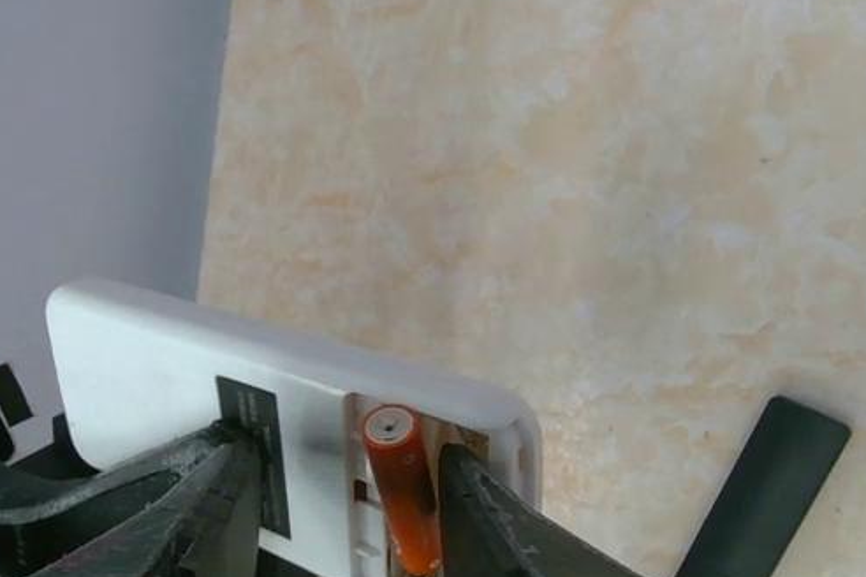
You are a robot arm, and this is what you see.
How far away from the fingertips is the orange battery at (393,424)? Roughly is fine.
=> Approx. 0.02 metres
